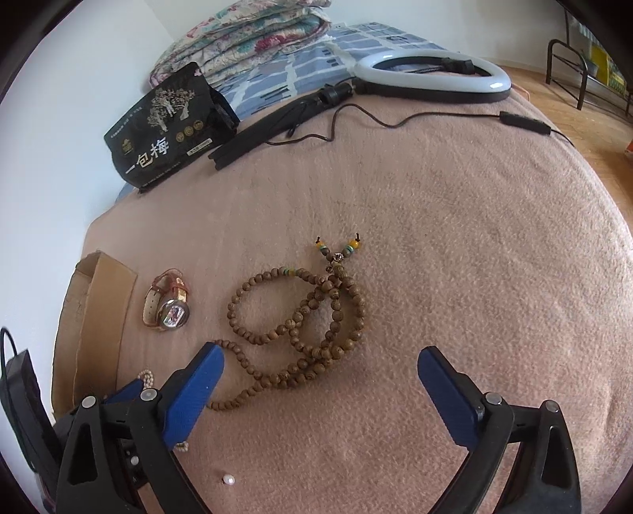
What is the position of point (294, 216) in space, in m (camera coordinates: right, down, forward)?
(-0.021, -0.049, 0.201)

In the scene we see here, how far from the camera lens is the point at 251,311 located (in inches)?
6.86

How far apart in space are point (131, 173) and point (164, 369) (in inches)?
14.36

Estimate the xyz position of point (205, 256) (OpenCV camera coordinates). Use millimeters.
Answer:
(-111, -18, 220)

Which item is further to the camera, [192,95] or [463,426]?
[192,95]

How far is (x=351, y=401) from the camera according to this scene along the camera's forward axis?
0.126 meters

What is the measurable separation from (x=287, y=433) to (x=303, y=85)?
1.746 ft

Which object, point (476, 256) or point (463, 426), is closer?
point (463, 426)

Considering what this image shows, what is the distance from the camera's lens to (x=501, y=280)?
12.3cm

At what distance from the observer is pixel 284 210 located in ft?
0.682

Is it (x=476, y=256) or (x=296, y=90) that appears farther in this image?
(x=296, y=90)

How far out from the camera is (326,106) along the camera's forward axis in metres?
0.265

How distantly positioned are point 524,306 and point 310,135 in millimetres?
262

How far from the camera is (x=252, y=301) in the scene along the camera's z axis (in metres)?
0.177

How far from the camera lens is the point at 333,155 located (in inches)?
8.69

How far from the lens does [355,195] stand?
19.0cm

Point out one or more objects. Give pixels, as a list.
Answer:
- wooden bead string (300,328)

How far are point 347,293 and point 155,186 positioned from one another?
0.425 meters
